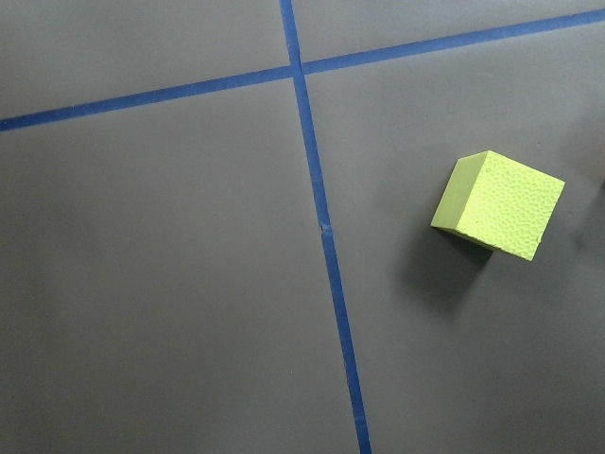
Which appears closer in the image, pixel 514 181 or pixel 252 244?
pixel 514 181

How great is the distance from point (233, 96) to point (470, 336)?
0.285 metres

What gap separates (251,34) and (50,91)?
0.174m

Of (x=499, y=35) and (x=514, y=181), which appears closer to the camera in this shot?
(x=514, y=181)

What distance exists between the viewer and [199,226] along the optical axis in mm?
371

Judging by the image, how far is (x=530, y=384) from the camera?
379mm

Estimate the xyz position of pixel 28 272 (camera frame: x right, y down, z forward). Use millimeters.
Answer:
(-232, 37, 371)

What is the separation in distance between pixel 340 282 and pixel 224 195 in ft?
0.403

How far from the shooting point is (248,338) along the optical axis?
37.5 cm

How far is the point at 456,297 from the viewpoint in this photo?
1.231 ft

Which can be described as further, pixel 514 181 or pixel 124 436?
pixel 124 436

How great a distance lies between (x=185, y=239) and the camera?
0.371m

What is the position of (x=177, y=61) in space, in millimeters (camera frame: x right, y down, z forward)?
(-104, -139, 365)

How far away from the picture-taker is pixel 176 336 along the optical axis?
37.4 cm

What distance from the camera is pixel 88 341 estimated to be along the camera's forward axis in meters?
0.374

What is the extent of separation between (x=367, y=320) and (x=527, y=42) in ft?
0.884

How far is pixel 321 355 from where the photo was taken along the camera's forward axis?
37.6cm

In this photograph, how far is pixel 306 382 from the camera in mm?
377

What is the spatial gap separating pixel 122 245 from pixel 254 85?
17.4 cm

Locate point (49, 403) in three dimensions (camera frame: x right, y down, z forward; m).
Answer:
(-0.217, 0.149, 0.376)

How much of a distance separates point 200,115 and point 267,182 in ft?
0.257
